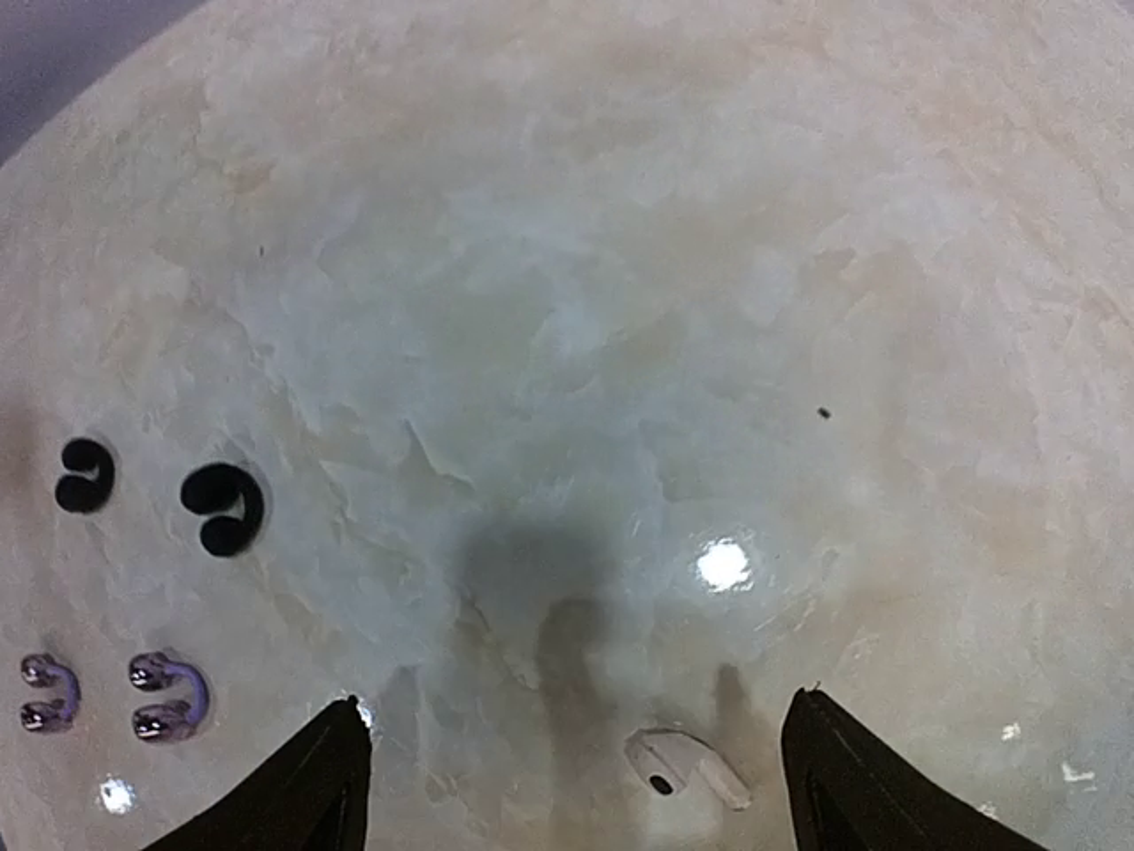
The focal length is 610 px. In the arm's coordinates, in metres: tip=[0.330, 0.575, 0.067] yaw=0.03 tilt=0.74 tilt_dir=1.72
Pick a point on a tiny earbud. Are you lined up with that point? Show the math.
Tiny earbud: at (218, 488)
Going straight down, the gripper lands at: (596, 694)
Offset right in the image: about -0.106 m
Offset up in the image: about 0.051 m
Image right, in the arm's axes = (cos(yaw), sin(yaw)) = (cos(0.03), sin(0.03)) = (1.000, 0.030)
Image up, in the arm's axes = (-sin(yaw), cos(yaw)) = (-0.030, 1.000)
Move = offset right * image right + offset up * image up = -0.106 * (1.000, 0.030) + 0.051 * (-0.030, 1.000) = (-0.108, 0.048) m
Target = tip + move = (0.330, 0.575) + (-0.108, 0.048) = (0.222, 0.623) m
Distance to move = sqrt((-0.108)^2 + 0.048^2) = 0.118 m
Lined up (within 0.02 m)? 0.118 >= 0.02, so no
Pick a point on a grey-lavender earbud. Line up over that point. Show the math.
Grey-lavender earbud: at (160, 722)
Going straight down, the gripper lands at: (596, 694)
Offset right in the image: about -0.126 m
Offset up in the image: about -0.019 m
Image right, in the arm's axes = (cos(yaw), sin(yaw)) = (cos(0.03), sin(0.03)) = (1.000, 0.030)
Image up, in the arm's axes = (-sin(yaw), cos(yaw)) = (-0.030, 1.000)
Move = offset right * image right + offset up * image up = -0.126 * (1.000, 0.030) + (-0.019) * (-0.030, 1.000) = (-0.125, -0.023) m
Target = tip + move = (0.330, 0.575) + (-0.125, -0.023) = (0.205, 0.552) m
Distance to move = sqrt((-0.125)^2 + (-0.023)^2) = 0.127 m
Lined up already (within 0.02 m)? 0.127 >= 0.02, so no
